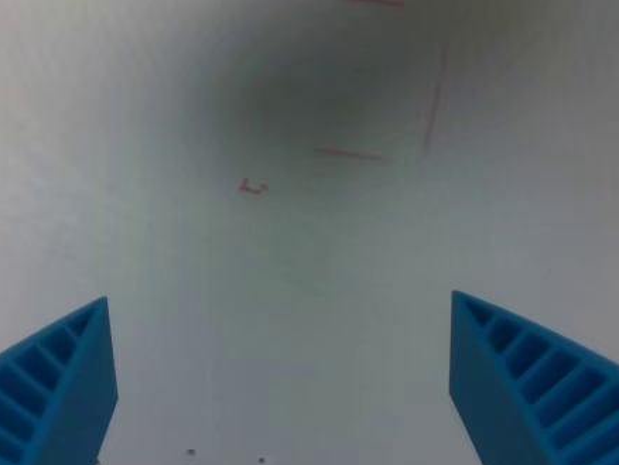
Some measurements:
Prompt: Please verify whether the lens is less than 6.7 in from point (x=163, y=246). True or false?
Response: False

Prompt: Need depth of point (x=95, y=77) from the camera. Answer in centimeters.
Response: Around 36.5 cm

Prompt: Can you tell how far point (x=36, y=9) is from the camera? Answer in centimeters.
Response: Around 35.4 cm

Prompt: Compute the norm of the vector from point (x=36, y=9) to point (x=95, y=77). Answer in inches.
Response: Around 1.4 in

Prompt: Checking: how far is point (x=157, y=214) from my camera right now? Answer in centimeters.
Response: Around 38.8 cm

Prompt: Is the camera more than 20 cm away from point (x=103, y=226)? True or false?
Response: True

